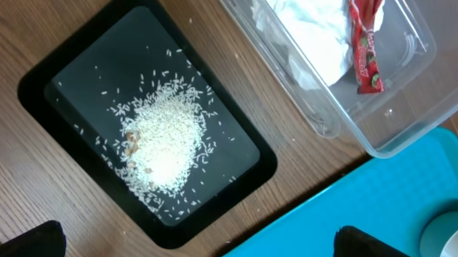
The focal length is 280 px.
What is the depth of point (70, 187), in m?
0.373
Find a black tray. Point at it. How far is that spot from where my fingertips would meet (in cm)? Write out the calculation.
Where the fingertips would meet: pixel (199, 237), depth ≈ 9.5 cm
Black tray: pixel (98, 62), depth ≈ 34.3 cm
Ahead = object depth − fingertip depth = 34.3 − 9.5 = 24.8 cm
Right of the fingertips ≈ -12.5 cm
Down from the fingertips ≈ -12.5 cm
Straight-line distance = √(ahead² + right² + down²) = √(24.8² + (-12.5)² + (-12.5)²) = 30.5 cm
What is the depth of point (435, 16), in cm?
35.5
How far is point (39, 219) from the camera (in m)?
0.379
